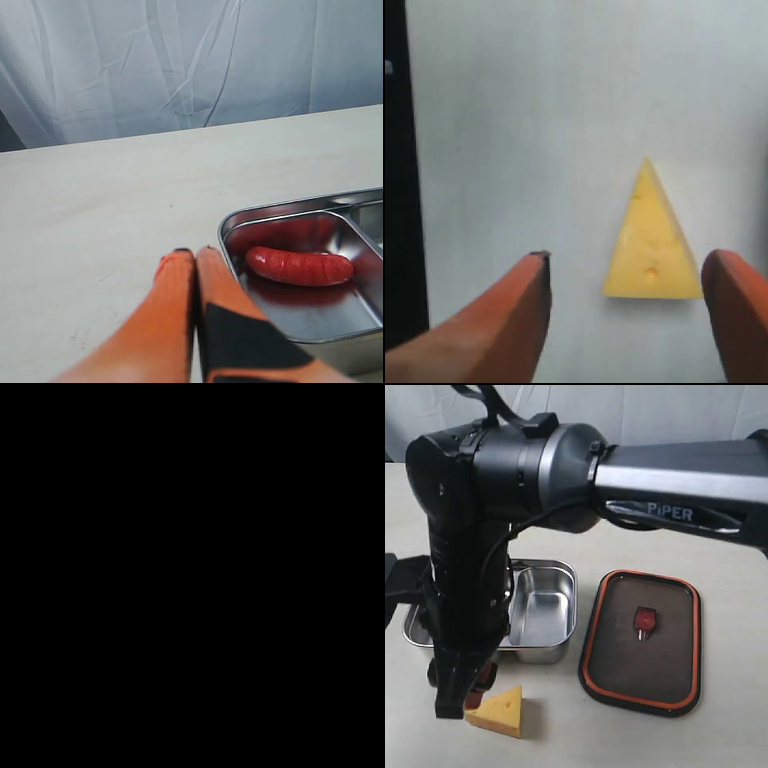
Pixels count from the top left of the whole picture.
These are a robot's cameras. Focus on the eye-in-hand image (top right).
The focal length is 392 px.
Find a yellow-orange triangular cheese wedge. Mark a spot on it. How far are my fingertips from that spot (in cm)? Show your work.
Where the fingertips would meet: pixel (631, 278), depth ≈ 12.0 cm
Yellow-orange triangular cheese wedge: pixel (647, 248), depth ≈ 19.4 cm
Ahead = object depth - fingertip depth = 19.4 - 12.0 = 7.4 cm
Right of the fingertips ≈ 0.8 cm
Down from the fingertips ≈ 0.5 cm
Straight-line distance = √(ahead² + right² + down²) = √(7.4² + 0.8² + 0.5²) = 7.5 cm
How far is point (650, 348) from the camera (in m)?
0.23
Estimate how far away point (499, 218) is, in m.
0.23
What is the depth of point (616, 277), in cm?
19.8
